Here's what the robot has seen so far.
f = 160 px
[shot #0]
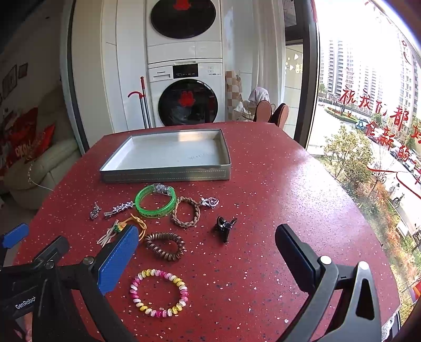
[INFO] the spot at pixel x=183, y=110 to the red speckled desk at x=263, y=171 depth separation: 89.0 cm
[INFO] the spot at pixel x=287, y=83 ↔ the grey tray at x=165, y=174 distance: 139.0 cm
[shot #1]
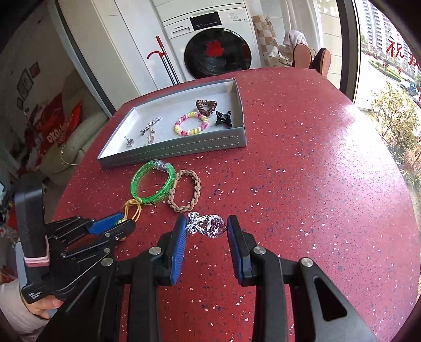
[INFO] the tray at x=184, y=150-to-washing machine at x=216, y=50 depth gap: 63.2 cm
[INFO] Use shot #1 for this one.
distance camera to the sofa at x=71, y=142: 79.5 cm
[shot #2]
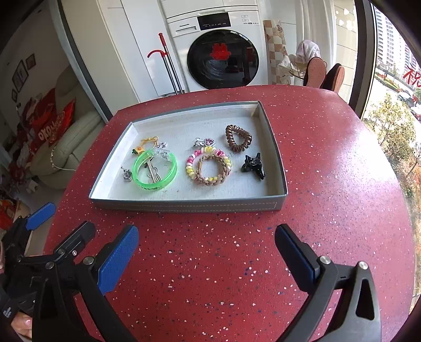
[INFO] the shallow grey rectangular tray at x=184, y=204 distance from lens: 18.3 cm
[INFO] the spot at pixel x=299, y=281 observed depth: 6.4 cm
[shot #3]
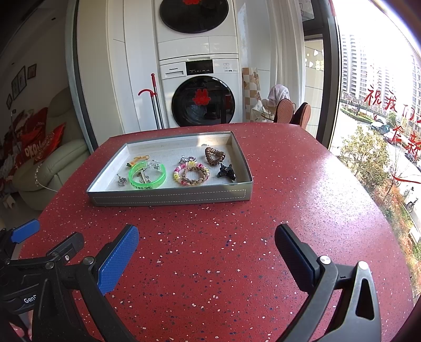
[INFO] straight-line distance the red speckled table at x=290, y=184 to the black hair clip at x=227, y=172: 11.8 cm
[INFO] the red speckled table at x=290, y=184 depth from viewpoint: 26.6 cm
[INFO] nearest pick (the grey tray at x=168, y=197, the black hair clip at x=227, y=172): the grey tray
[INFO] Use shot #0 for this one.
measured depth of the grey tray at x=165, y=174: 30.6 cm
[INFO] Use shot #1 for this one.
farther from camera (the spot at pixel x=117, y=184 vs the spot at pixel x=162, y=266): the spot at pixel x=117, y=184
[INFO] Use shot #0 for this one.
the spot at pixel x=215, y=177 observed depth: 32.0 cm
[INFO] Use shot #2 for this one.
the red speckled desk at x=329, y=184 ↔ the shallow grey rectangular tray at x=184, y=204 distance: 20.2 cm
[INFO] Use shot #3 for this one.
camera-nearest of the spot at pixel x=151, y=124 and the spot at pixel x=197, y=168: the spot at pixel x=197, y=168
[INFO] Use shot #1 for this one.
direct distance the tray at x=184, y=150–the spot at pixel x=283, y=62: 91.7 cm
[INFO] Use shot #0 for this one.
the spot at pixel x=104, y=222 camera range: 23.7 cm
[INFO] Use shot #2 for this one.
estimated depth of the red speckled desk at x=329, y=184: 18.3 cm
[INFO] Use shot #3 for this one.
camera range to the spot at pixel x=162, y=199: 24.1 cm
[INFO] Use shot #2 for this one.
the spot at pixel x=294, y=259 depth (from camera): 7.4 cm
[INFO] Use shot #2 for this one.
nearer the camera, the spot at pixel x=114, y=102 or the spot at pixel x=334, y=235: the spot at pixel x=334, y=235
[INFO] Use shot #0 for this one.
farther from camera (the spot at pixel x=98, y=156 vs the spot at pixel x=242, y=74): the spot at pixel x=242, y=74
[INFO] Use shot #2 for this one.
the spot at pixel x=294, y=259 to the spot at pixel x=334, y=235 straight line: 12.9 cm
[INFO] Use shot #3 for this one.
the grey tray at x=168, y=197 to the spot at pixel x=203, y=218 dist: 6.0 cm
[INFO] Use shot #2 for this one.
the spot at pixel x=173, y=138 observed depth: 30.1 cm
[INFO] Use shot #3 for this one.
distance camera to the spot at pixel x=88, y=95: 77.2 cm
